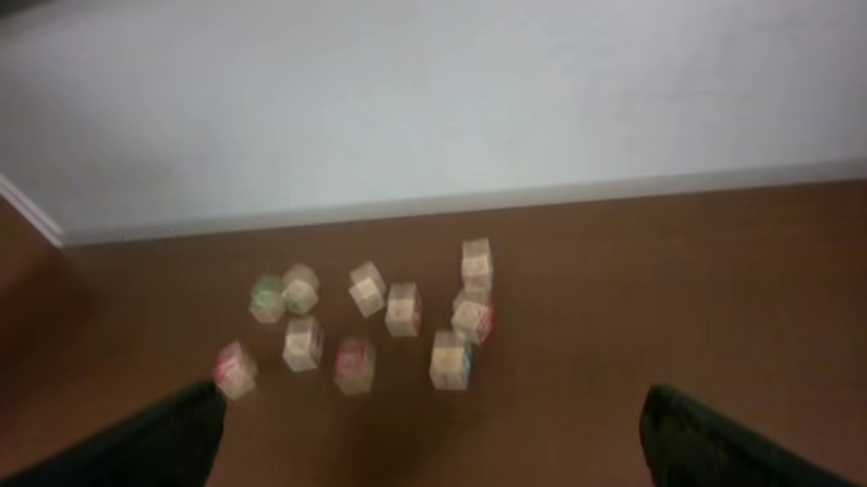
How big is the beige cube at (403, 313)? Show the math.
Actual size ≈ 5.8 cm
Edge pixels: (403, 283), (403, 336)
Apparent size = 336 − 283 = 53 px
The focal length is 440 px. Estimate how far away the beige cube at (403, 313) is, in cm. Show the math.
Distance = focal length × actual size ÷ apparent size = 440 × 5.8 ÷ 53 = 48.2 cm
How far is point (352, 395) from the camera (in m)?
0.437
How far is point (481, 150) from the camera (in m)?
0.590
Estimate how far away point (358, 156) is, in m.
0.638
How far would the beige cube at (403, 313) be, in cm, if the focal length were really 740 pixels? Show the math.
Distance = focal length × actual size ÷ apparent size = 740 × 5.8 ÷ 53 = 81.0 cm
